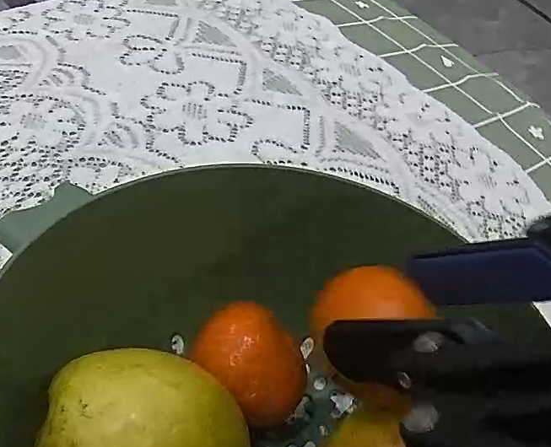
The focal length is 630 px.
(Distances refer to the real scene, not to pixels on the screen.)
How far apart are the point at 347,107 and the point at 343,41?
100 millimetres

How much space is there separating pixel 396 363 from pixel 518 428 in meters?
0.05

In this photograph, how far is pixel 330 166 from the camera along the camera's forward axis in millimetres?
369

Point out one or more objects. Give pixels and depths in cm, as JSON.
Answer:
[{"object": "green bowl", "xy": [161, 244], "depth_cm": 21.7}]

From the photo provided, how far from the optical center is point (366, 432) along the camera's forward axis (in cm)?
19.6

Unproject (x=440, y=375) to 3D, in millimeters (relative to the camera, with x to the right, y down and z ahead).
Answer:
(34, 29, 122)

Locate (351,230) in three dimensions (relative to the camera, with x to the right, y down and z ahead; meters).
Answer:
(0.029, 0.002, 0.237)

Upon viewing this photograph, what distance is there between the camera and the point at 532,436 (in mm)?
95

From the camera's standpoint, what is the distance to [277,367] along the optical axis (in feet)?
0.71

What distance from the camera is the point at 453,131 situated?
433 millimetres

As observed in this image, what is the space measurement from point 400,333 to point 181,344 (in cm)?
10.8

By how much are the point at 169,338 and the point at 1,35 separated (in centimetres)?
30.1

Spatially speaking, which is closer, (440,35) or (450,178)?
(450,178)

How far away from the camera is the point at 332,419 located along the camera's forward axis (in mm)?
252

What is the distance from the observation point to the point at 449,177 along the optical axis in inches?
15.61

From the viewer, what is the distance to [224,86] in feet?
1.35

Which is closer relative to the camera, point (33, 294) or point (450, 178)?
point (33, 294)

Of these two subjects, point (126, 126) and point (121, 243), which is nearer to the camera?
point (121, 243)
